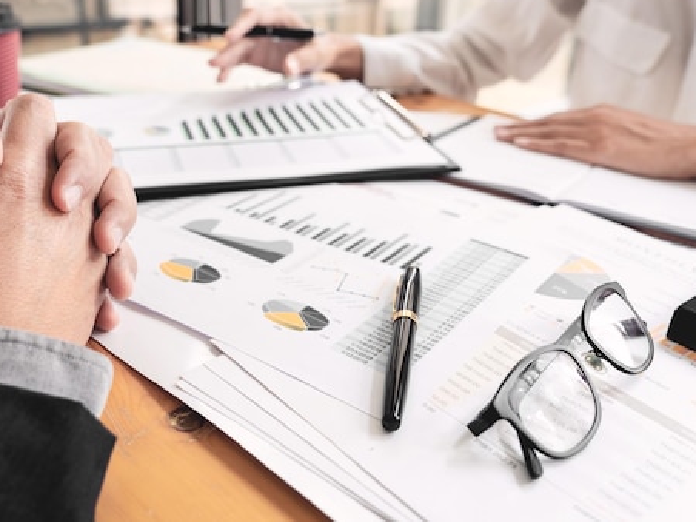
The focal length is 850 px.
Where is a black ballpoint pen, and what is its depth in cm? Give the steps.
Location: (401, 345)
Opposite edges: (390, 430), (411, 265)
Apparent span = sqrt((411 - 390)^2 + (430 - 265)^2) = 166 px
Actual span: about 8.8 cm
Distance from the camera = focal length * actual span / apparent span = 850 * 8.8 / 166 = 45.1 cm
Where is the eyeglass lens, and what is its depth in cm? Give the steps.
Location: (555, 402)
Opposite edges: (542, 353), (567, 451)
Apparent span = sqrt((567 - 542)^2 + (451 - 353)^2) = 101 px
Actual span: about 5.0 cm
Distance from the camera = focal length * actual span / apparent span = 850 * 5.0 / 101 = 42.1 cm
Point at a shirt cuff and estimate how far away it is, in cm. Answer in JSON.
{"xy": [6, 362], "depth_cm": 39.2}
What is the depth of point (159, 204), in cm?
63.3
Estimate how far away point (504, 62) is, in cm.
111.2
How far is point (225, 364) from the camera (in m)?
0.448
